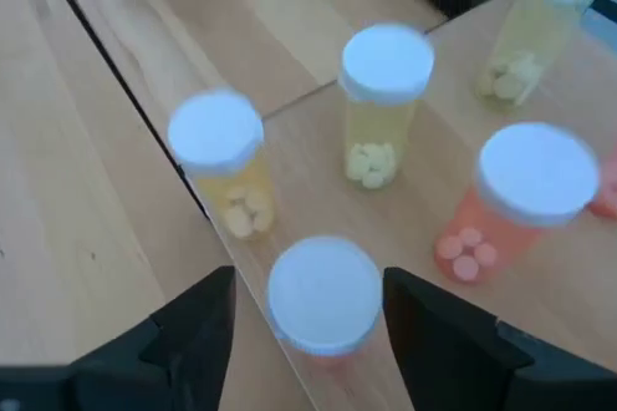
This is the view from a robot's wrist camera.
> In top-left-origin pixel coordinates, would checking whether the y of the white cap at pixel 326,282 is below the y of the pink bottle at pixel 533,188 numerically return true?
No.
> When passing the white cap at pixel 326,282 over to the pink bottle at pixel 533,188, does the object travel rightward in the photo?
Yes.
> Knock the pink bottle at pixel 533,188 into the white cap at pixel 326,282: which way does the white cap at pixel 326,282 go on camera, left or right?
Left.
